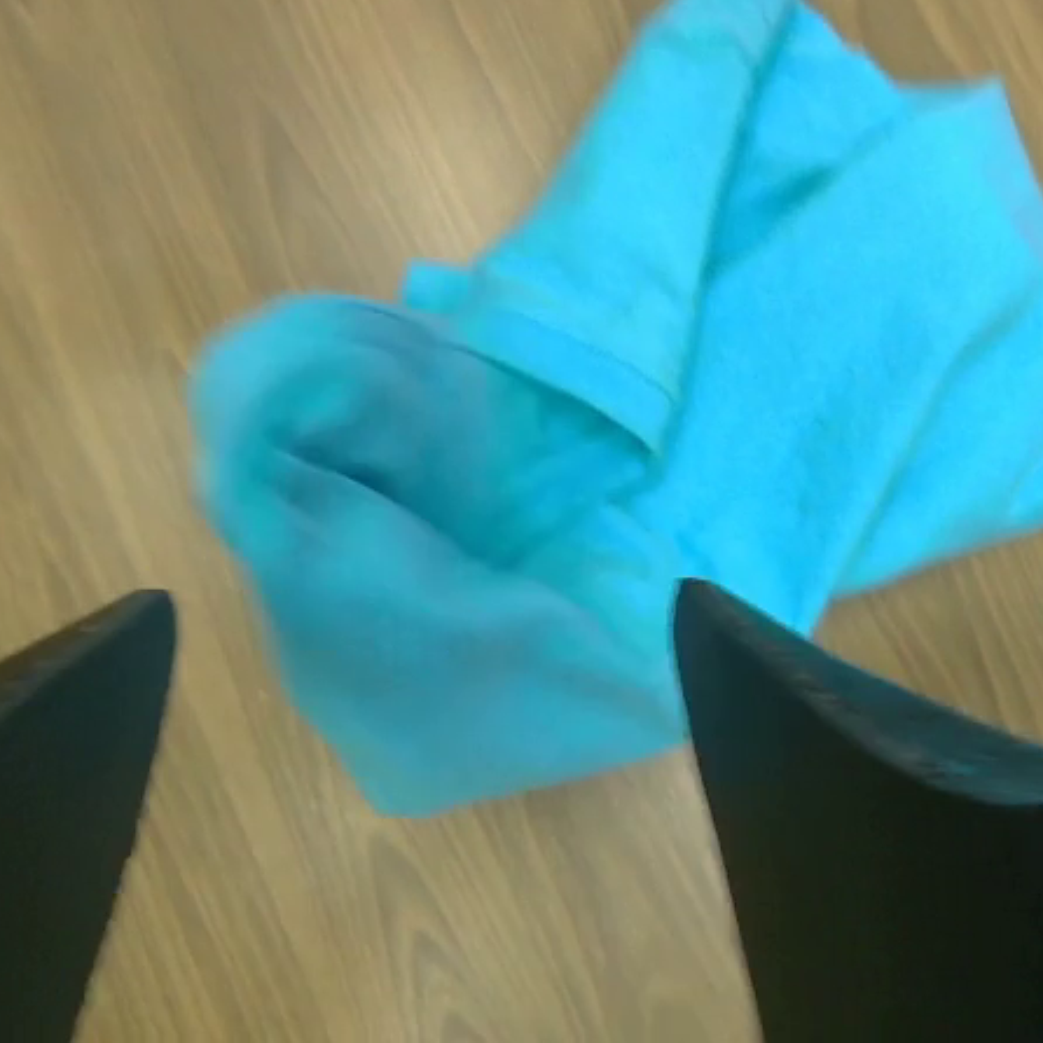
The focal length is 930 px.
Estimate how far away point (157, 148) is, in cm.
34.5
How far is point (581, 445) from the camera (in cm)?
29.4
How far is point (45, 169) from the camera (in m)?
0.35
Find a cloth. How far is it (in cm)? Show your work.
Position in the image: (779, 354)
Endpoints: (256, 593), (1028, 162)
Apparent span = sqrt((1028 - 256)^2 + (593 - 162)^2) = 884 px
Real span ≈ 27.3 cm
Depth = focal length * real span / apparent span = 930 * 27.3 / 884 = 28.7 cm
